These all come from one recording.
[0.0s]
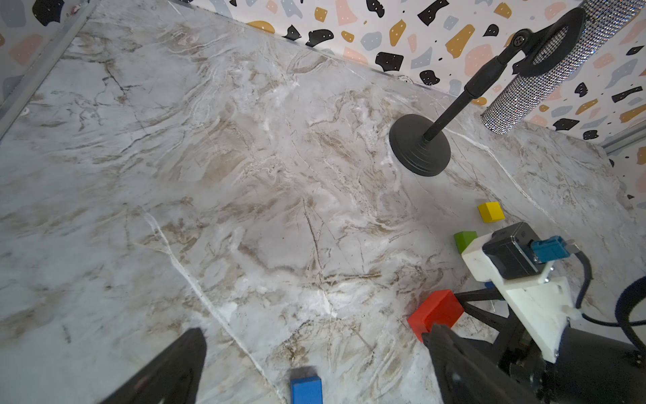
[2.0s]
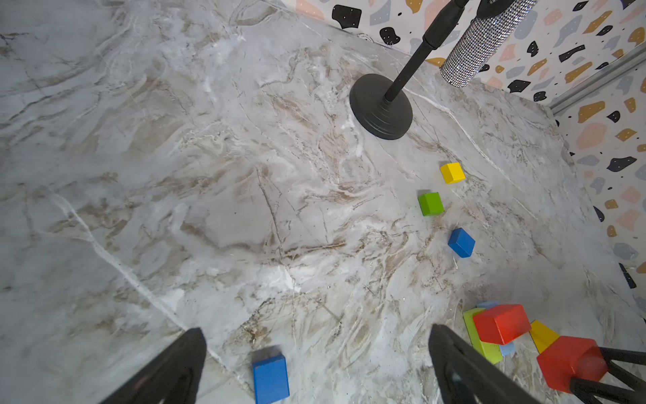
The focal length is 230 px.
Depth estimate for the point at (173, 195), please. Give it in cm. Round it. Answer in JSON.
{"estimate_cm": 24}
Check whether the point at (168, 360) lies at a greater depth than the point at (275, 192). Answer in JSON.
{"estimate": false}
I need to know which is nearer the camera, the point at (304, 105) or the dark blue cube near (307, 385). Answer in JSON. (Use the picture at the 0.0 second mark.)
{"estimate": "dark blue cube near (307, 385)"}
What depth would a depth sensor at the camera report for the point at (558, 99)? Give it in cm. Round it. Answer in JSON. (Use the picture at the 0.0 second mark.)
{"estimate_cm": 52}
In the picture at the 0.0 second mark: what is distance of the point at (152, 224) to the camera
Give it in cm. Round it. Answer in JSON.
{"estimate_cm": 25}
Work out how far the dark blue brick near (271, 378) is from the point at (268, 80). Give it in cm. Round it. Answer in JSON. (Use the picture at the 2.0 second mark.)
{"estimate_cm": 34}
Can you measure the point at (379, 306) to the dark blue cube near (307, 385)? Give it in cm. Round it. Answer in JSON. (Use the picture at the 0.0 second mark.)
{"estimate_cm": 12}
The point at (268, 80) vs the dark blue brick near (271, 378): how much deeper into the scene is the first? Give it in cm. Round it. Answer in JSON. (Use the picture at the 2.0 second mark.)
{"estimate_cm": 12}
